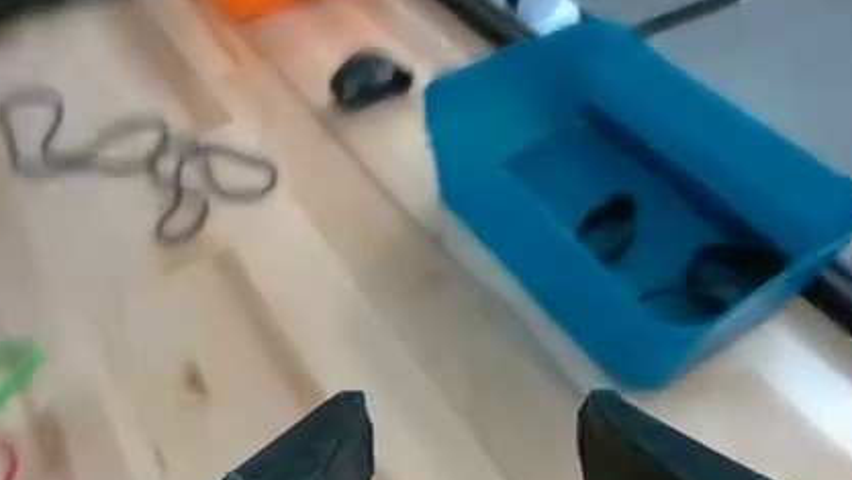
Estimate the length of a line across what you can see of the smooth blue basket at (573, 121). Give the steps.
True span ≈ 13.5 cm
Edge pixels: (521, 283), (712, 92)
Apparent span = √((712 − 521)² + (283 − 92)²) = 270 px
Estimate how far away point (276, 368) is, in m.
0.314
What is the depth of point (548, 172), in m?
0.387
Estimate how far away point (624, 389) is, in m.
0.304
